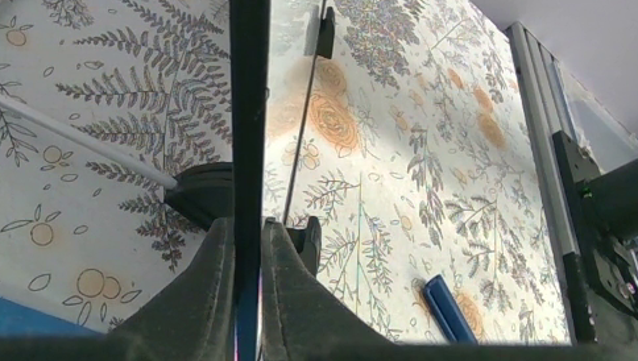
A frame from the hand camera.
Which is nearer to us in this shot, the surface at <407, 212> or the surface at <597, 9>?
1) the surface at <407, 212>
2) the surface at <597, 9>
1) the surface at <407, 212>
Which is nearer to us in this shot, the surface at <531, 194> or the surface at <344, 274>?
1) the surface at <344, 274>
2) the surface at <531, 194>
1) the surface at <344, 274>
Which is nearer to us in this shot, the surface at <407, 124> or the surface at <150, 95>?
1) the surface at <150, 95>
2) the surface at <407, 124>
1) the surface at <150, 95>
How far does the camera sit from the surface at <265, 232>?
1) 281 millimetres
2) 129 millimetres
2) 129 millimetres
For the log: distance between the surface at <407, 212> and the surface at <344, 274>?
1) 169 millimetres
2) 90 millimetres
2) 90 millimetres
